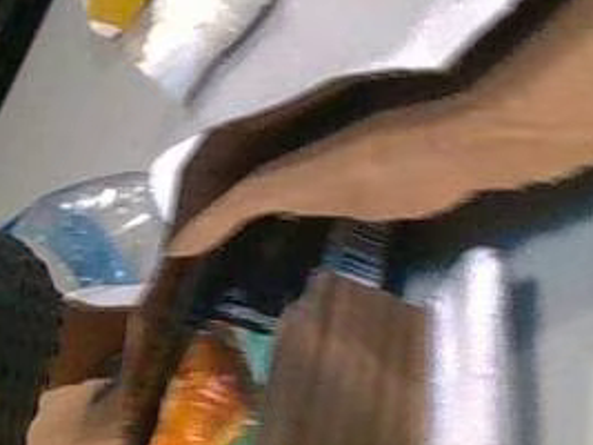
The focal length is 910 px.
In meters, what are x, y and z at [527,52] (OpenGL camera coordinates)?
(0.042, 0.031, -0.165)

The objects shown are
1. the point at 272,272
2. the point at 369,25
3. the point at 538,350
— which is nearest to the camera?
the point at 538,350

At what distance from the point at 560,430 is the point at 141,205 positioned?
163 millimetres

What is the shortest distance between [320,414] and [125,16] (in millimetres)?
409

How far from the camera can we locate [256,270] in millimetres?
182

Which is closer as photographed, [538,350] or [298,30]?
[538,350]

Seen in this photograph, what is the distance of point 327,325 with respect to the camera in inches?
6.33

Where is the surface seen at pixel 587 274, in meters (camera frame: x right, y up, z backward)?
(0.045, -0.008, -0.142)

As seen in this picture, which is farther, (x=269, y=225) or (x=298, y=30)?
(x=298, y=30)

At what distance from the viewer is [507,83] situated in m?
0.164

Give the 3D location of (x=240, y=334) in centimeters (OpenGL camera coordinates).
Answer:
(-1.1, -2.2, -17.5)

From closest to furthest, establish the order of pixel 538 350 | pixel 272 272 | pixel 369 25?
pixel 538 350
pixel 272 272
pixel 369 25

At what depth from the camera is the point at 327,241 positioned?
0.179 m

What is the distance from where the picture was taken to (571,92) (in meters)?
0.151

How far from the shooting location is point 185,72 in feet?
1.145

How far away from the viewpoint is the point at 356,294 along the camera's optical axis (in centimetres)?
16.5

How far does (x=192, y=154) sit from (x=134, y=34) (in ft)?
1.076

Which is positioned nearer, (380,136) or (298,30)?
(380,136)

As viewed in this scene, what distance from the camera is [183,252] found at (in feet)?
0.593

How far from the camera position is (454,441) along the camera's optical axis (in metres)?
0.146

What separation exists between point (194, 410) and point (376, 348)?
0.121 feet

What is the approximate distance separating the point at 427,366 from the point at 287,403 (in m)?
0.026

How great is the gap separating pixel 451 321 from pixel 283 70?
15.3cm
